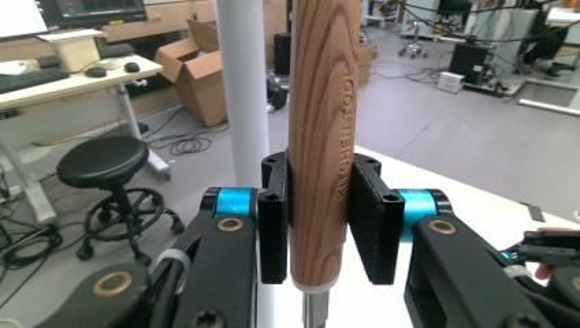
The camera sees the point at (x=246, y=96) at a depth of 0.5ft.
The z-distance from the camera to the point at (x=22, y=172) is 4.8ft.
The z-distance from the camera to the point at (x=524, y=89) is 9.8ft.
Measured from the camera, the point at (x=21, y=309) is 3.6ft away.
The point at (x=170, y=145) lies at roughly 6.8ft from the camera.
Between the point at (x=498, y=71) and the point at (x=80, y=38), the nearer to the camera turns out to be the point at (x=80, y=38).
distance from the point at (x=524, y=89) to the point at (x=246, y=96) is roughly 12.5ft
